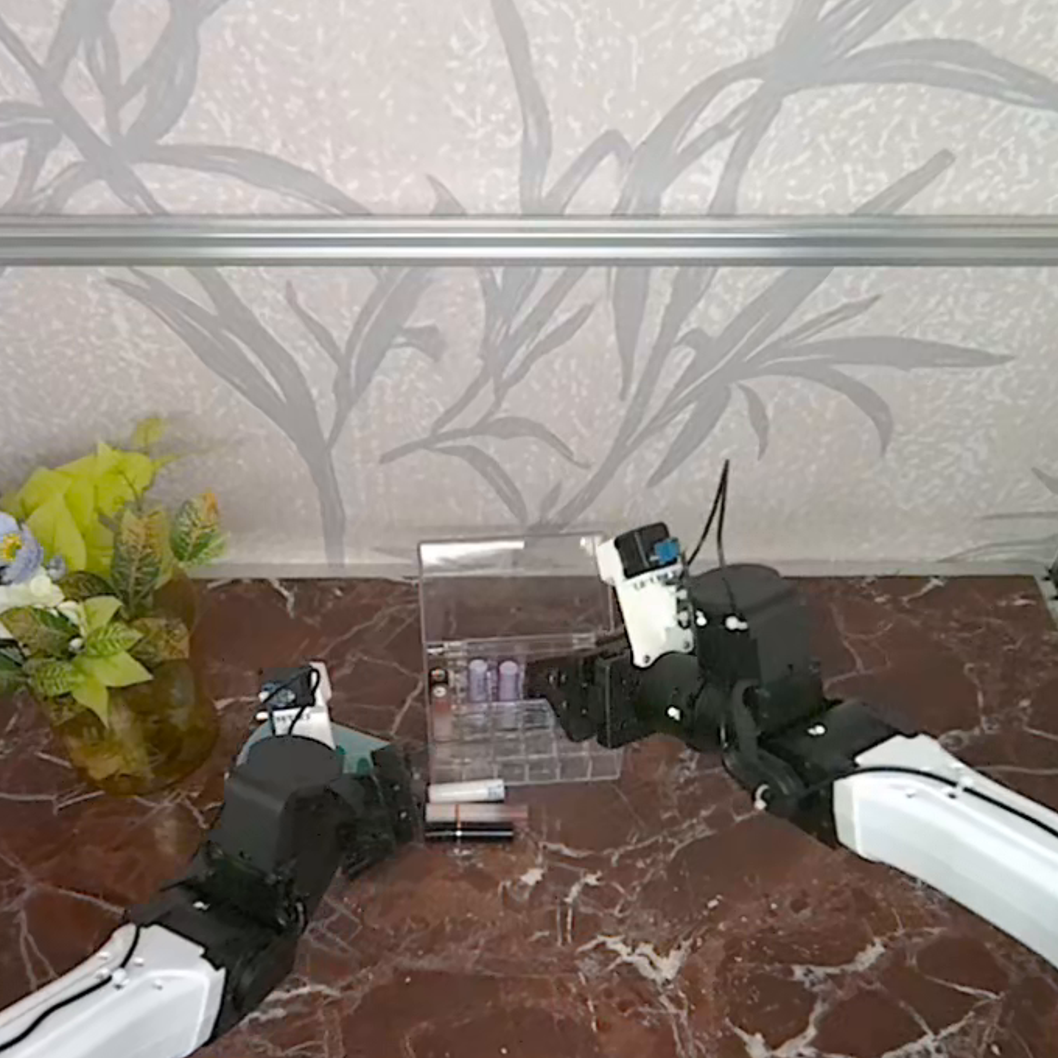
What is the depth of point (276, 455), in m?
1.160
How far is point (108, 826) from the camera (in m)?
1.049
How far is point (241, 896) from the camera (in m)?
0.677
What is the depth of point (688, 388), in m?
1.111
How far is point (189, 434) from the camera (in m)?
1.141
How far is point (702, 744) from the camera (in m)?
0.749
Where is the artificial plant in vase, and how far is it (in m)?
(70, 592), 0.905 m
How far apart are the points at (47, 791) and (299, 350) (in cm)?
47.1
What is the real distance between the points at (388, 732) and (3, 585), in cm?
37.5
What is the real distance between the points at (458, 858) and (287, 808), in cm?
38.4
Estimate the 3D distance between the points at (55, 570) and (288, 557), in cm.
37.9
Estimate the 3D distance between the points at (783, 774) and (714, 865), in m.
0.377
